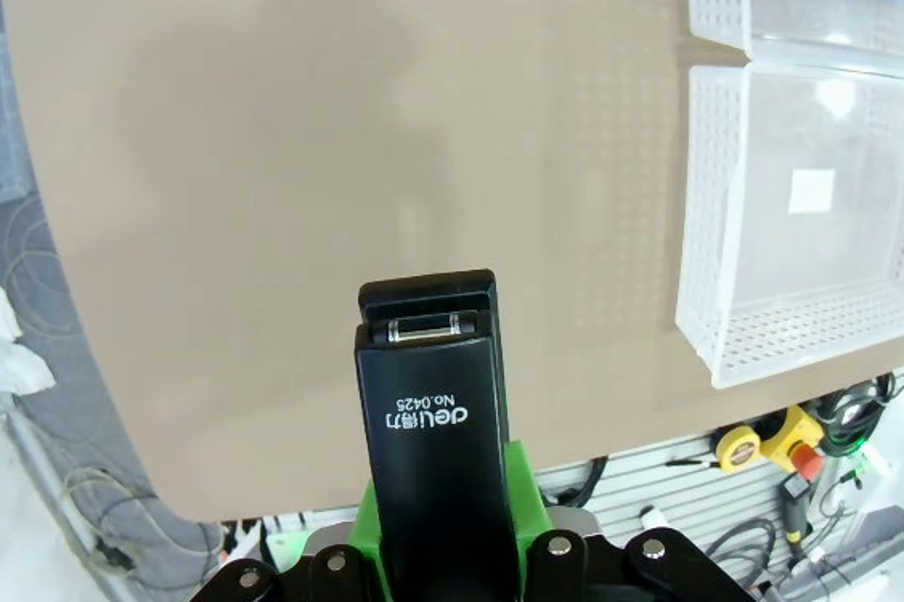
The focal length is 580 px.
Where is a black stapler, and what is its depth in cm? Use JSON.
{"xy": [435, 480], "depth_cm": 11.1}
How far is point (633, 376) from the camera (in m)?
0.437
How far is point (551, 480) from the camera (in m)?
0.667
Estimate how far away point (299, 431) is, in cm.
42.0
